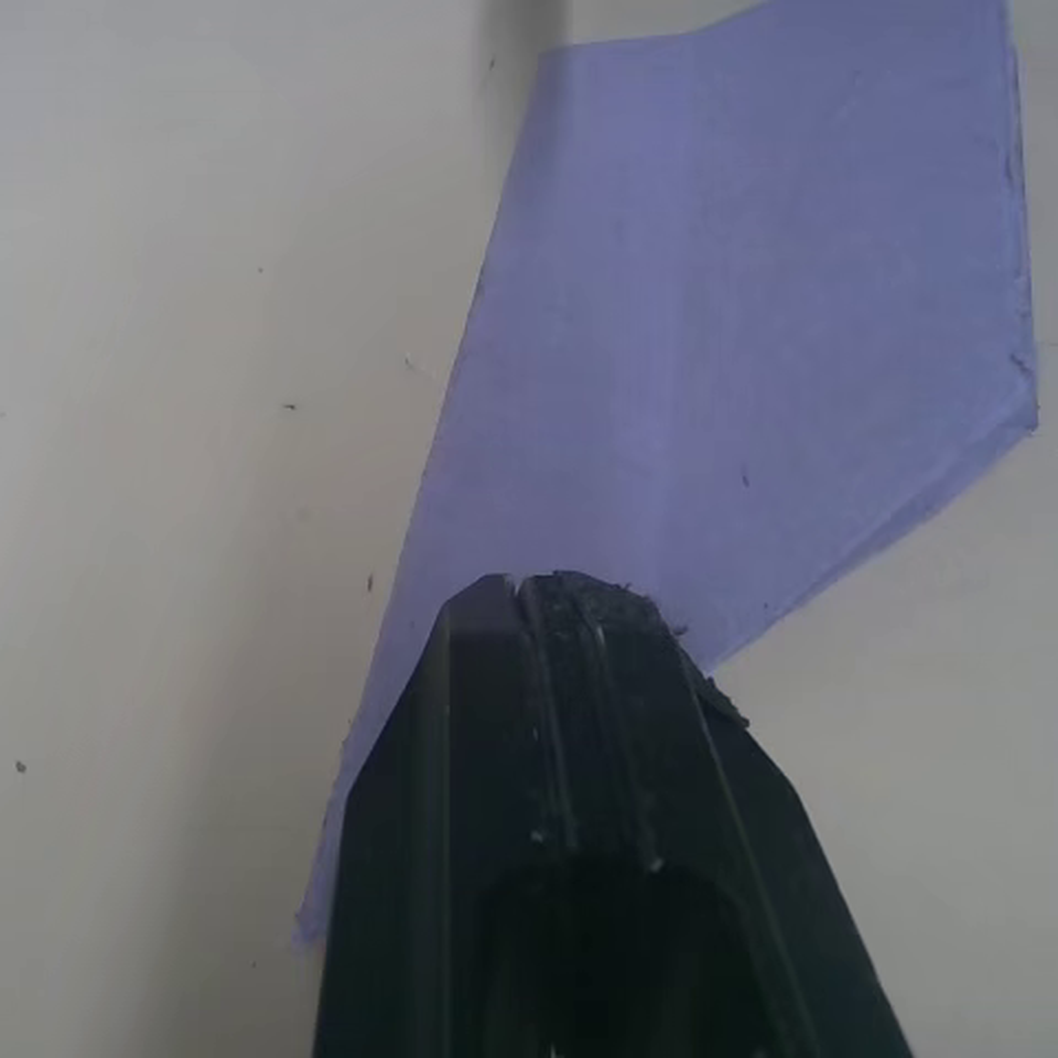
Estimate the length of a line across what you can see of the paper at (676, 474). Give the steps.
True size ≈ 5.7 cm
Endpoints: (444, 408), (895, 537)
Size in the image = √((895 - 444)² + (537 - 408)²) = 469 px
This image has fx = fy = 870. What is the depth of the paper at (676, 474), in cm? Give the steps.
Depth = focal length · true size / size in the image = 870 · 5.7 / 469 = 10.6 cm
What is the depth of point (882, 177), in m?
0.124
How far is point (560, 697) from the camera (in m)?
0.065
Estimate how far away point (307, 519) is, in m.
0.115
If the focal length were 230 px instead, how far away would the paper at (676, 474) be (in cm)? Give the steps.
Depth = focal length · true size / size in the image = 230 · 5.7 / 469 = 2.8 cm
